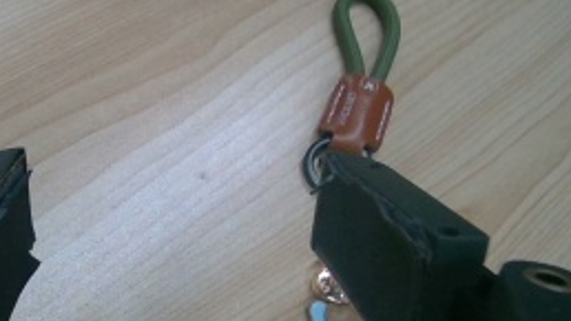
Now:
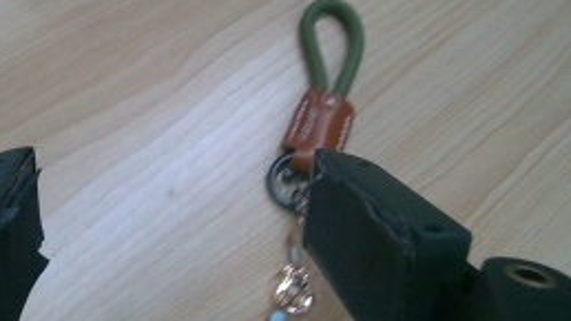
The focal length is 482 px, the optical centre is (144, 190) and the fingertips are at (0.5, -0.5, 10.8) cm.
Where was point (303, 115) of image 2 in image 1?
[340, 99]
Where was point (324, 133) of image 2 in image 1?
[363, 118]
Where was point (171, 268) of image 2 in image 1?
[204, 253]
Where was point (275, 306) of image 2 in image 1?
[315, 295]
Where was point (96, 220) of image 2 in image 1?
[123, 200]
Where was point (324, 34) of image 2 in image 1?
[358, 21]
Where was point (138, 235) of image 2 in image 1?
[168, 218]
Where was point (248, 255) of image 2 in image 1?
[286, 241]
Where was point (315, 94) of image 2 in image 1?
[352, 78]
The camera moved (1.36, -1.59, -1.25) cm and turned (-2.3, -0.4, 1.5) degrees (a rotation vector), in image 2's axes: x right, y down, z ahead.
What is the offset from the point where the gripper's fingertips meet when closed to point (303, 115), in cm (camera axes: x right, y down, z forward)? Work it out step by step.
In image 1: (340, 99)
Lens distortion: small
Without the rotation = (340, 99) rotated by (2.3, 0.4, -1.5) degrees = (343, 73)
Parallax in y = 73 - 115 = -42 px
Pixels from centre = 73 - 190 = -117 px
Depth = (focal length × move down - pixels from centre × move ahead) / parallax = (482 × (-1.59) - (-117) × (-1.25)) / (-42) = (-766.38 - 146.25) / (-42) = -912.63 / (-42) = 21.7 cm
Right of the camera = (x - centre x) × depth / focal length = (303 - 144) × 21.7 / 482 = 7.2 cm
Down from the camera = (y - centre y) × depth / focal length = (115 - 190) × 21.7 / 482 = -3.4 cm
From the fingertips = (right, down, depth) - fingertips = (7.2, -3.4, 21.7) - (0.5, -0.5, 10.8) = (6.7, -2.9, 10.9) cm
Between the fingers? no
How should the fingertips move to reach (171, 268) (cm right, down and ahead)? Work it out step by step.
In image 1: (204, 253)
Lens distortion: small
Without the rotation = (204, 253) rotated by (2.3, 0.4, -1.5) degrees = (209, 232)
Parallax in x = 209 - 171 = 38 px
Pixels from centre = 209 - 144 = 65 px
Depth = (focal length × move right - pixels from centre × move ahead) / parallax = (482 × 1.36 - 65 × (-1.25)) / 38 = (655.52 - (-81.25)) / 38 = 736.77 / 38 = 19.4 cm
Right of the camera = (x - centre x) × depth / focal length = (171 - 144) × 19.4 / 482 = 1.1 cm
Down from the camera = (y - centre y) × depth / focal length = (268 - 190) × 19.4 / 482 = 3.1 cm
From the fingertips = (right, down, depth) - fingertips = (1.1, 3.1, 19.4) - (0.5, -0.5, 10.8) = (0.6, 3.6, 8.6) cm
Between the fingers? no
